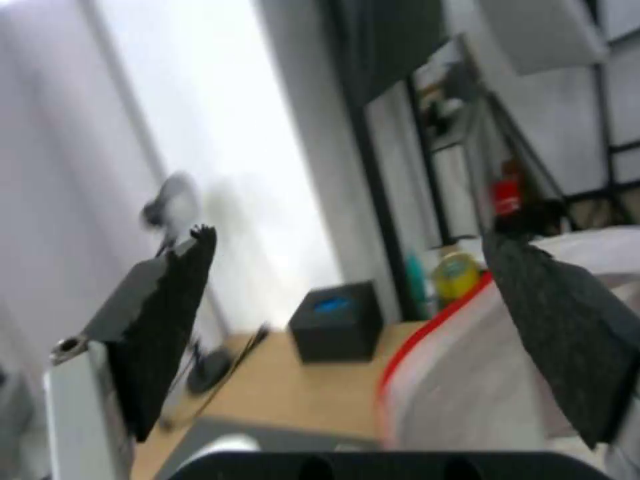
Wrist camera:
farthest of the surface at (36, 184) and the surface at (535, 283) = surface at (36, 184)
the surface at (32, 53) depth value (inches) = 40
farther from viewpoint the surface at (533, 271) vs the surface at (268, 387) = surface at (268, 387)
